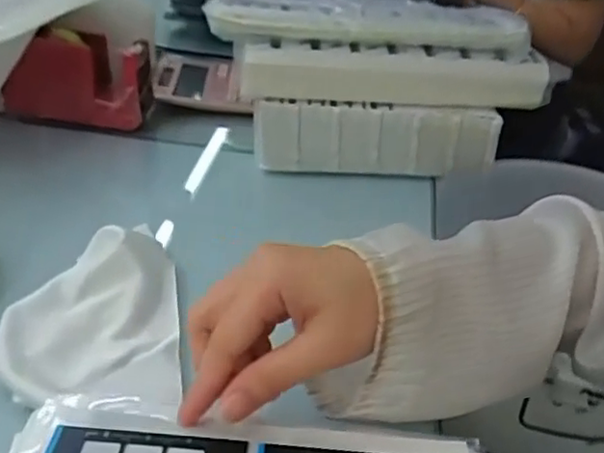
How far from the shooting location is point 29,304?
0.41 m

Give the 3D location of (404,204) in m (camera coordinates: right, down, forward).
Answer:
(0.102, -0.022, 0.640)

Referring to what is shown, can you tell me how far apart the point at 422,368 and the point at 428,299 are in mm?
36

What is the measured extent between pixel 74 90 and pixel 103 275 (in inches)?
10.83

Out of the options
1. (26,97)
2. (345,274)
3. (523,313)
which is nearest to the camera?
(345,274)

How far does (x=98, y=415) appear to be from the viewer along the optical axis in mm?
321

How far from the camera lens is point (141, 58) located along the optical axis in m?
0.62

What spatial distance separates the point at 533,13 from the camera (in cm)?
108.7

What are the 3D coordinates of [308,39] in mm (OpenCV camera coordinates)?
(6, -157, 547)

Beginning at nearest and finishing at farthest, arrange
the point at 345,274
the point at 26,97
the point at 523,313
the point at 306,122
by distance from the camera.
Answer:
1. the point at 345,274
2. the point at 523,313
3. the point at 306,122
4. the point at 26,97

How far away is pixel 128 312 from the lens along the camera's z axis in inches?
16.39

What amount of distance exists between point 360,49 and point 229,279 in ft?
0.99

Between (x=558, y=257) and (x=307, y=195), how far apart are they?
0.960 ft

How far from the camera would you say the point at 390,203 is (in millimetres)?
637

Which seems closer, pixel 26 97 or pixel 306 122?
pixel 306 122

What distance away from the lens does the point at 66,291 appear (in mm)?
419

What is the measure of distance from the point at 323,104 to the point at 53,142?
11.11 inches

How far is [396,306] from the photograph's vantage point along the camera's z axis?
0.30 meters

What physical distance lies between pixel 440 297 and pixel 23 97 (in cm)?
48.6

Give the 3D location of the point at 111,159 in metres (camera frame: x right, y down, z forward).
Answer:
(-0.192, -0.068, 0.672)

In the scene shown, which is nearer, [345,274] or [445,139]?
[345,274]

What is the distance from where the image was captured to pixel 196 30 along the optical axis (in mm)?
864

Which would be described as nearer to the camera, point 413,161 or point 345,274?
point 345,274
